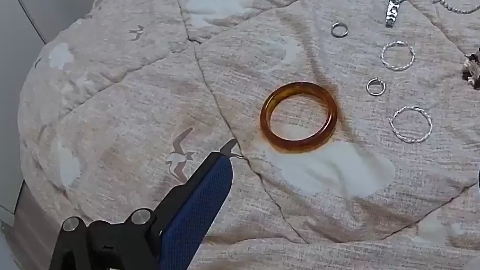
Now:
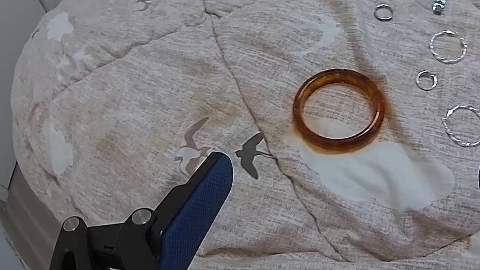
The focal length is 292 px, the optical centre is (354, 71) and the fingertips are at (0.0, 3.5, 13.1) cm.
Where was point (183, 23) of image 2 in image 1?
[170, 50]
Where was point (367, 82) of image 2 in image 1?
[322, 91]
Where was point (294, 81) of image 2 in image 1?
[262, 94]
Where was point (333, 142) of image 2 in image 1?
[293, 143]
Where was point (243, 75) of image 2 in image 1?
[220, 91]
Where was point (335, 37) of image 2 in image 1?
[296, 55]
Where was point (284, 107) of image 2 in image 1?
[253, 117]
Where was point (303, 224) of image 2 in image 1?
[269, 212]
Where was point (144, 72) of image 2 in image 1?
[138, 93]
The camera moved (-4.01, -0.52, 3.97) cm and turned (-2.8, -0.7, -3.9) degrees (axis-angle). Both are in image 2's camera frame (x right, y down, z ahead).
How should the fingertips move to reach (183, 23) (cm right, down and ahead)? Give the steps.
Same point in image 1: (170, 50)
Lens distortion: too large to triangulate
Depth ≈ 28.3 cm
Right of the camera ≈ -19.2 cm
Down from the camera ≈ -5.4 cm
Offset = (right, down, depth) - fingertips = (-19.2, -5.4, 28.3) - (0.0, 3.5, 13.1) = (-19.2, -8.9, 15.2) cm
Would closing now pinch that exact spot? no
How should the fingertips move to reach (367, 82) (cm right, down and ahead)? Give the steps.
Same point in image 1: (322, 91)
Lens distortion: small
With the camera's turn undone = (322, 91) rotated by (2.8, 0.7, 3.9) degrees = (325, 75)
Disparity in x = 325 - 367 = -42 px
Pixels from centre = 325 - 354 = -29 px
Depth = (focal length × move right - pixels from centre × move ahead) / disparity = (292 × (-4.01) - (-29) × 3.97) / (-42) = (-1170.92 - (-115.13)) / (-42) = -1055.79 / (-42) = 25.1 cm
Right of the camera = (x - centre x) × depth / focal length = (367 - 354) × 25.1 / 292 = 1.1 cm
Down from the camera = (y - centre y) × depth / focal length = (82 - 71) × 25.1 / 292 = 0.9 cm
Offset = (right, down, depth) - fingertips = (1.1, 0.9, 25.1) - (0.0, 3.5, 13.1) = (1.1, -2.6, 12.0) cm
Would closing now pinch that exact spot? no
